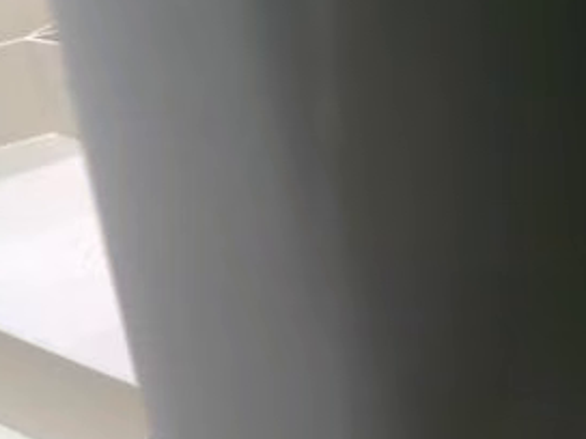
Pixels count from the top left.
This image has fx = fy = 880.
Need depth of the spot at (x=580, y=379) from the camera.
50 mm
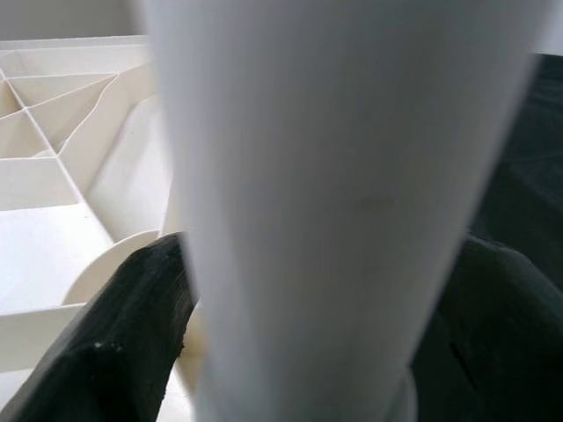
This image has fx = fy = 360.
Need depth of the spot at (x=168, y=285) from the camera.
67 mm
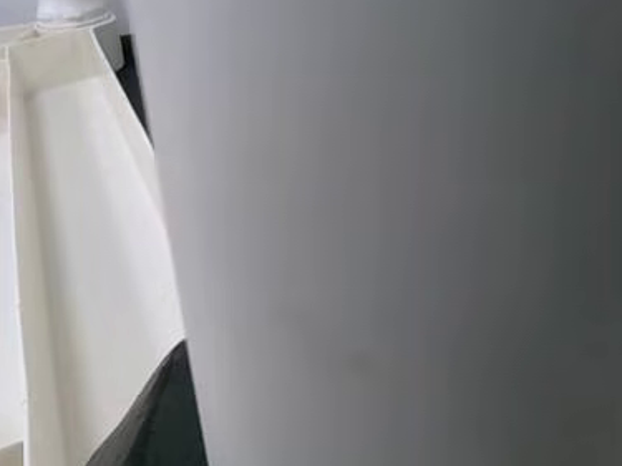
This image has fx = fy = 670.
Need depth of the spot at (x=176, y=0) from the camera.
54 mm
